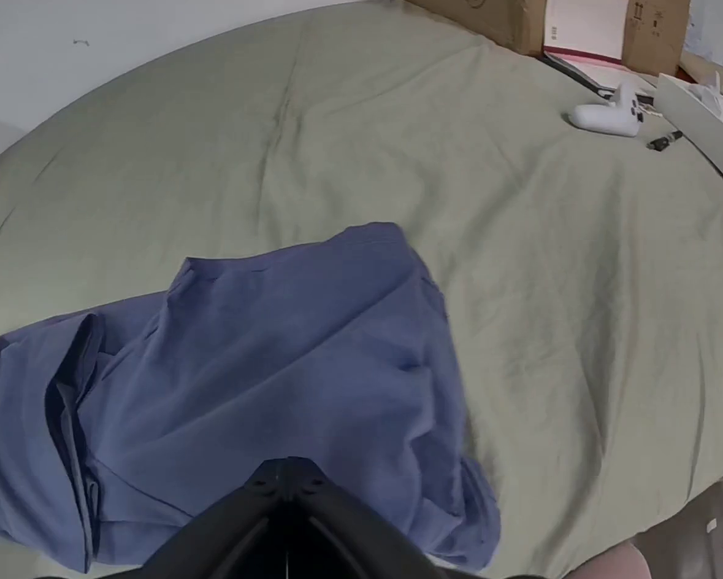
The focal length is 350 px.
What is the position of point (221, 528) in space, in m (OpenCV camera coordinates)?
(-0.029, 0.053, 0.061)

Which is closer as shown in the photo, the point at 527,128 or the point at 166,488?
the point at 166,488

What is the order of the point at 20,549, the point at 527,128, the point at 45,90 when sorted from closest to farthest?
1. the point at 20,549
2. the point at 527,128
3. the point at 45,90

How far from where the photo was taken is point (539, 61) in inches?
18.03

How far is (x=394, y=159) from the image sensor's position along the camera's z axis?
30.3cm

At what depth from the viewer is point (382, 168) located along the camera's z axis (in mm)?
296

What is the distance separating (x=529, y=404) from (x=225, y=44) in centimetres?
89.2

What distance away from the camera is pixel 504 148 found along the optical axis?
0.308m

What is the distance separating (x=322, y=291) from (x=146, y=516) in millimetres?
166

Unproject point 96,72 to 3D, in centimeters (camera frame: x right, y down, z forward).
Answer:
(-73.6, -68.9, 70.2)

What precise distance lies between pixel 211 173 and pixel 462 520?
35.2cm

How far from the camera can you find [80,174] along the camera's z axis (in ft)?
1.253

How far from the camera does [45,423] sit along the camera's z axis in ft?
0.523

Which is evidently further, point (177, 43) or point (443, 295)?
point (177, 43)

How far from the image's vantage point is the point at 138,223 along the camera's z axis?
0.288 metres

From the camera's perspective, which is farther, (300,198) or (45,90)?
(45,90)

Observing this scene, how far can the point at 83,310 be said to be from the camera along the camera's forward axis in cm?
22.9

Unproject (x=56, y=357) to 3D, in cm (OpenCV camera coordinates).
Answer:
(-22.7, 4.9, 18.9)

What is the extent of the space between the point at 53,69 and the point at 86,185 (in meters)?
0.797

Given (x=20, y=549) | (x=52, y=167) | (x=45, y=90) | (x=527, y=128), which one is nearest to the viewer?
(x=20, y=549)

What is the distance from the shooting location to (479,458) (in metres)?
0.164

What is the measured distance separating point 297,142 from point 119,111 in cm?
47.2

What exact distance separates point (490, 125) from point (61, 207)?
0.535 m
